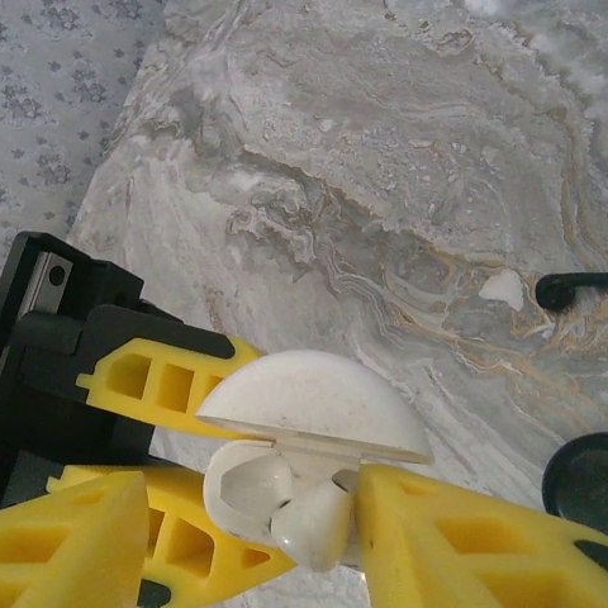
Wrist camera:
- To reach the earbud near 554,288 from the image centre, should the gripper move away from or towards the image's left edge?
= away from
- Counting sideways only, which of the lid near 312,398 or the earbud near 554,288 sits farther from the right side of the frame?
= the lid
